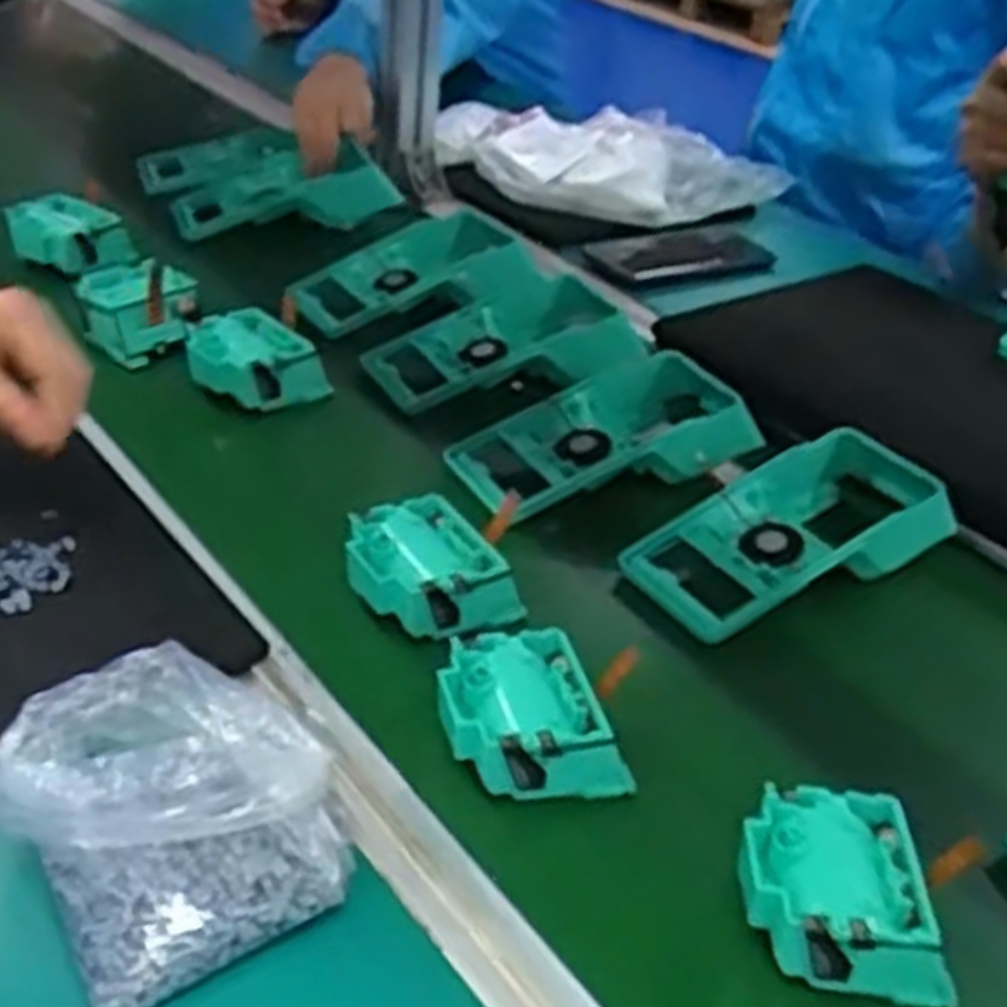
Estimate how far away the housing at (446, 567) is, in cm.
66.3
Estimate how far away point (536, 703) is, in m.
0.56
